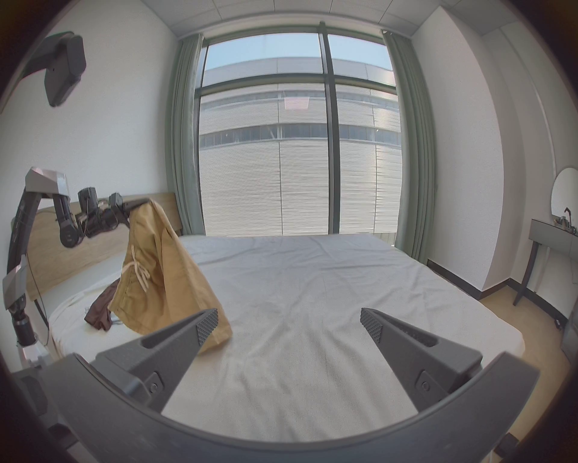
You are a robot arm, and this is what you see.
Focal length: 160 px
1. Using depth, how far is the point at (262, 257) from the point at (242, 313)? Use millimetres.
~492 millimetres
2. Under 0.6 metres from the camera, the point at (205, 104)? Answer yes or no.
no
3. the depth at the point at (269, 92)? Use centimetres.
~131.1 centimetres
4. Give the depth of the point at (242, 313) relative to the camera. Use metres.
~0.491 metres
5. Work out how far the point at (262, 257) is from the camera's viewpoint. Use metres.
~0.968 metres
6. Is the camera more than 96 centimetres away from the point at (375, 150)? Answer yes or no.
yes
